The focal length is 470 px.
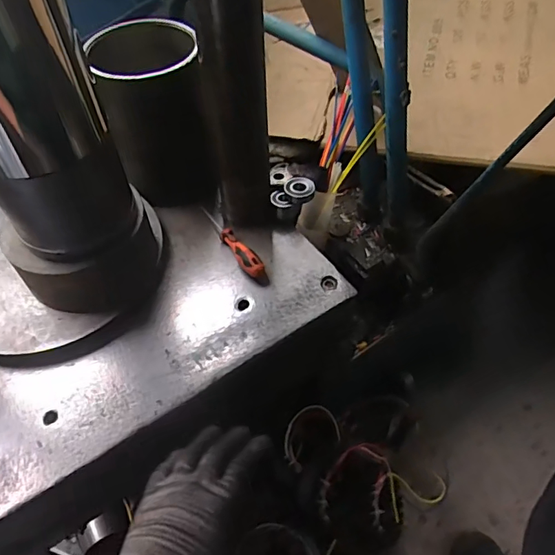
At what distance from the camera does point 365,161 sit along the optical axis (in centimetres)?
66.8

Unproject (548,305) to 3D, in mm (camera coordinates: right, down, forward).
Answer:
(599, 62, 1044)

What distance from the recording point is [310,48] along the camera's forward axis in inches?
27.14

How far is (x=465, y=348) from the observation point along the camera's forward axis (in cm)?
94.6

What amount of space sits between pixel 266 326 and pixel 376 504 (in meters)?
0.393

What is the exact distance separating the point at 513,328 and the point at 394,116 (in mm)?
764

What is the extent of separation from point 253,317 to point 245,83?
0.248 meters

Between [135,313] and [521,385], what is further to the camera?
[521,385]

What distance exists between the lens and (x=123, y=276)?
50.5 cm

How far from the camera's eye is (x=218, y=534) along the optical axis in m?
0.349

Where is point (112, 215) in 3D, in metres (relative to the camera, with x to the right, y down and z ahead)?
(-0.164, -0.062, 0.469)

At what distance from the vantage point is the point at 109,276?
0.495m

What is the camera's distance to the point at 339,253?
28.10 inches

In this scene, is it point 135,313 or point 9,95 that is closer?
point 9,95

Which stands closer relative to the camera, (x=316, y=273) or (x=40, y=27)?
(x=40, y=27)

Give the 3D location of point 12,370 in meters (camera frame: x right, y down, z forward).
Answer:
(-0.281, 0.098, 0.499)

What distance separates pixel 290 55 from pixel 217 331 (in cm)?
57.7

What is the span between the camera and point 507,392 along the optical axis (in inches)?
37.47

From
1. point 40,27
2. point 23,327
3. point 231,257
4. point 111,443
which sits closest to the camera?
point 40,27

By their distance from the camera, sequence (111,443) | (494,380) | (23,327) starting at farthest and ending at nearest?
(494,380) → (23,327) → (111,443)

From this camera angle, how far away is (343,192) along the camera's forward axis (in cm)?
79.2

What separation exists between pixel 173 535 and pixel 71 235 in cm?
28.0

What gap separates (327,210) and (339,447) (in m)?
0.367
